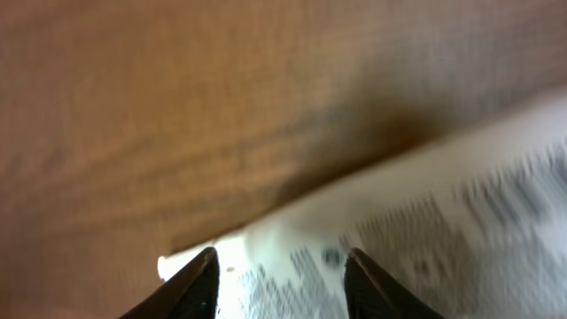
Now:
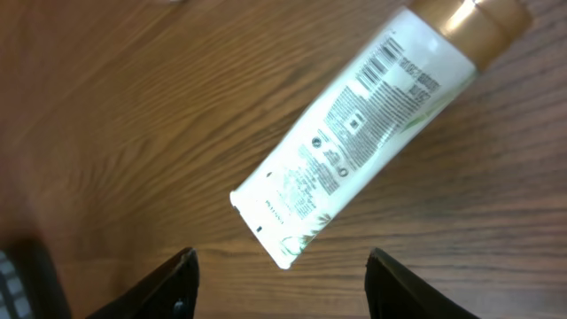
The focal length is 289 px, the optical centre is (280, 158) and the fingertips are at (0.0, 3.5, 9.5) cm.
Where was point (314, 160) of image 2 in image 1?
[321, 285]
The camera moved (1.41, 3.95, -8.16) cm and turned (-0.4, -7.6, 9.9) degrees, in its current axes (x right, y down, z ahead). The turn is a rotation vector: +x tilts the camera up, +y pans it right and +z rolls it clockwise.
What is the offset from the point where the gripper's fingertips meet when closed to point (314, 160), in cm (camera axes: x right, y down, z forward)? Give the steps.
Same point in image 1: (321, 285)
Lens distortion: small
With the camera's turn undone = (321, 285) rotated by (0.4, 7.6, -9.9) degrees = (383, 274)
Shift in y = 274 - 160 = 114 px
Pixels from centre = 274 - 158 = 116 px
Depth = (focal length × move down - pixels from centre × move ahead) / shift = (289 × 3.95 - 116 × (-8.16)) / 114 = (1141.55 - (-946.56)) / 114 = 2088.11 / 114 = 18.3 cm
Right of the camera = (x - centre x) × depth / focal length = (314 - 280) × 18.3 / 289 = 2.2 cm
Down from the camera = (y - centre y) × depth / focal length = (160 - 158) × 18.3 / 289 = 0.1 cm
Offset = (right, down, depth) - fingertips = (2.2, 0.1, 18.3) - (0.0, 3.5, 9.5) = (2.2, -3.4, 8.8) cm
Between the fingers? no
